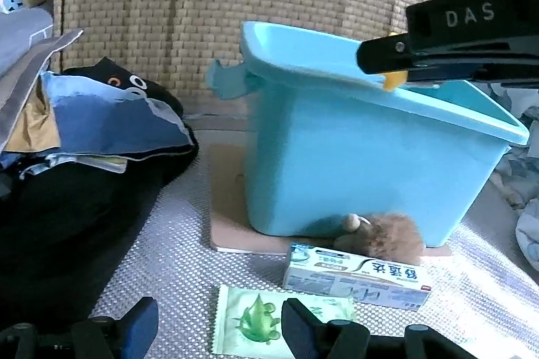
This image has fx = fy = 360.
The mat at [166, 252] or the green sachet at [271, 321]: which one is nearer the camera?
The green sachet.
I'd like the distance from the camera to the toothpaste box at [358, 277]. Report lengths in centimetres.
24.9cm.
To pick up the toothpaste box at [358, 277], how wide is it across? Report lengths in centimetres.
3.4cm.
